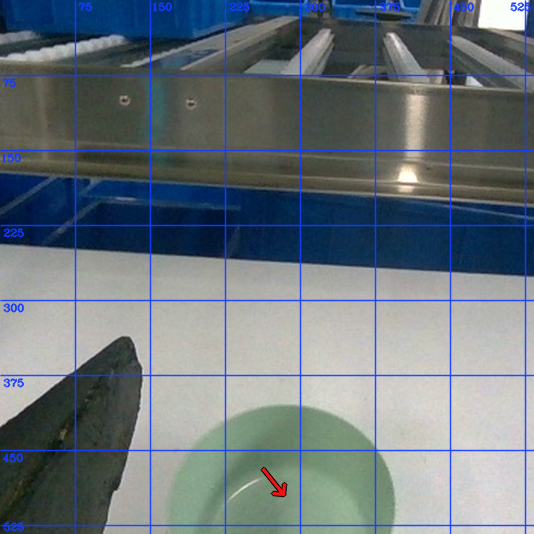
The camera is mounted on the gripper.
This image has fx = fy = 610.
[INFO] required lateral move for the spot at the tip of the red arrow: Left.
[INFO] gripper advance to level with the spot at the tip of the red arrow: 16.0 cm.
